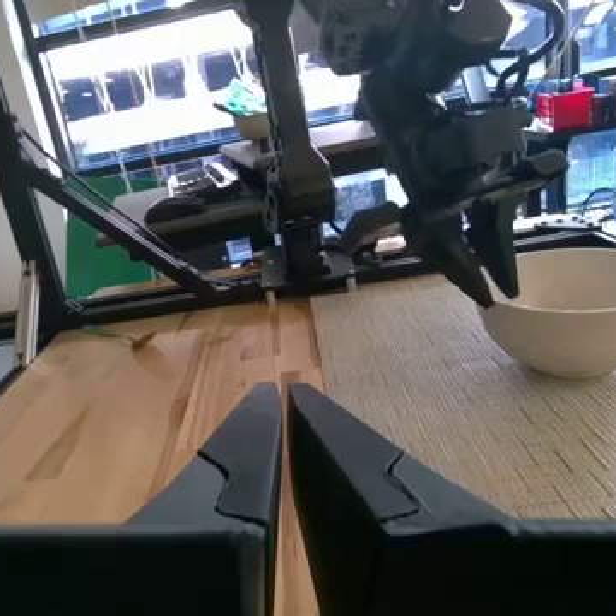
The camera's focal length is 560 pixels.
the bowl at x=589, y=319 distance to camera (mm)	380
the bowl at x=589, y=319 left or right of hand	right
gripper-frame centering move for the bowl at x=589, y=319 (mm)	right 233, down 83
